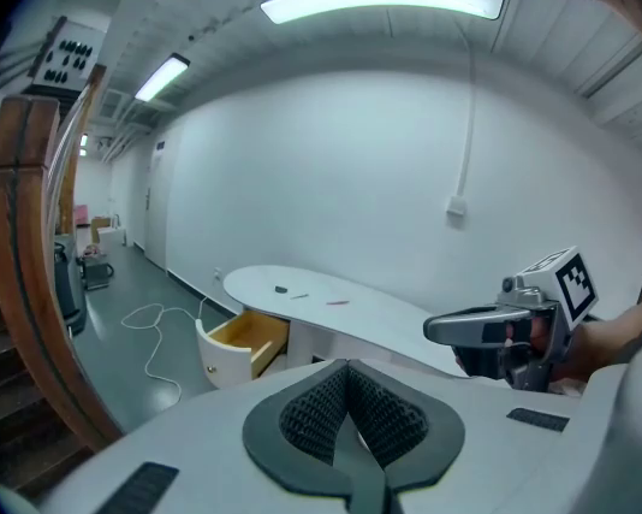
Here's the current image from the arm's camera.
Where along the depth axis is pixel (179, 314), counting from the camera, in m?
approx. 1.50m
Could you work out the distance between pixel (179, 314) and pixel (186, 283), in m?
approx. 0.56m
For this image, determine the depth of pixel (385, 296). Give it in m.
approx. 0.97m
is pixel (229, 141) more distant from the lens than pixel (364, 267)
yes
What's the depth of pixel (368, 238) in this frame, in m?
approx. 1.05m
